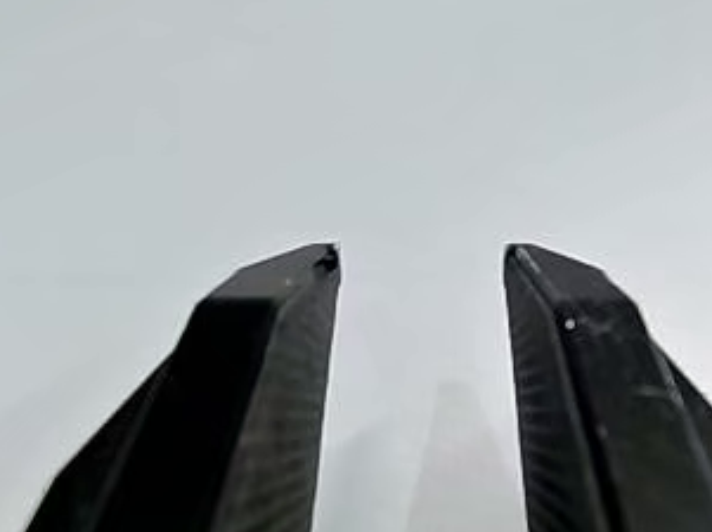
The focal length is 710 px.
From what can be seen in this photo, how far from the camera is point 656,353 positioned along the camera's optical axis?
66 millimetres

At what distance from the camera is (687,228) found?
13.2cm

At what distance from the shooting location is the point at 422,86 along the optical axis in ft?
0.563

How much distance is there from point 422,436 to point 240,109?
103mm

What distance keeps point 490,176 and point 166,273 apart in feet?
0.235

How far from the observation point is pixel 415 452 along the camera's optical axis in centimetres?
11.5

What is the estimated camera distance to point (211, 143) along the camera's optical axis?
179mm

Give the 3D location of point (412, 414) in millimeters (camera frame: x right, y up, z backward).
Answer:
(10, -24, -119)

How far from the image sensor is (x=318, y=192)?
161 mm

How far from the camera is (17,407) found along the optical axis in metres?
0.146

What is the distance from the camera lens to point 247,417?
2.56 inches

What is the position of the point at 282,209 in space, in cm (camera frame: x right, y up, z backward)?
(-1.6, 1.3, -16.1)

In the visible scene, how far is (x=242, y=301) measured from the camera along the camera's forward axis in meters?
0.076

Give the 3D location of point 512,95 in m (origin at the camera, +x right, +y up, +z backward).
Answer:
(0.037, 0.040, -0.163)
